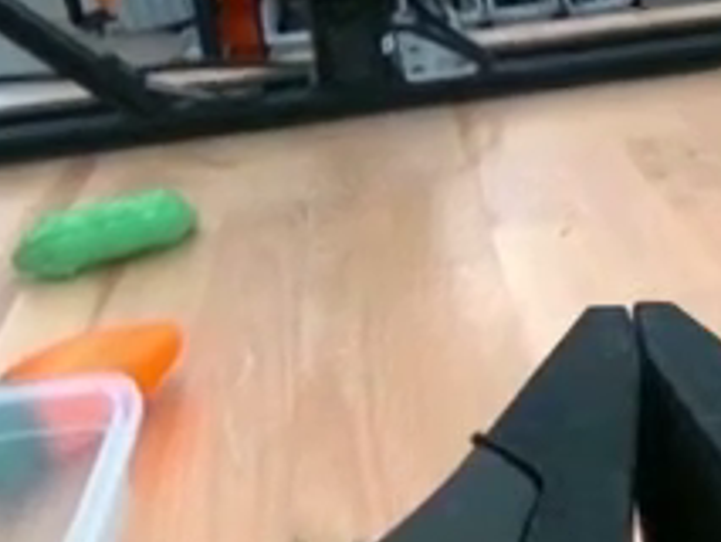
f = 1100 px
Input: How far does point (11,343) lie from the point of view of this shot? Reply in plain English.
Output: Close to 19.4 inches.
Input: what depth is point (326,421) at
Reply in plain English.
Output: Its depth is about 15.9 inches.
Input: What is the depth value of point (648,66)? Reply in plain English.
Output: It's about 27.8 inches away.
Input: How distant is point (675,201) from point (323,11)? Reply in plain English.
Output: Roughly 10.8 inches in a straight line.
